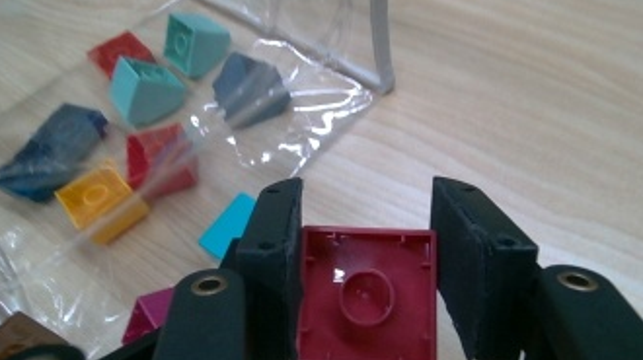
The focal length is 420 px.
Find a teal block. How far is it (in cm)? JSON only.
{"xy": [197, 39], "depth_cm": 27.1}
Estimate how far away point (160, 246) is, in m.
0.225
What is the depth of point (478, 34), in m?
0.291
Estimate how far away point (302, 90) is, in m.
0.276
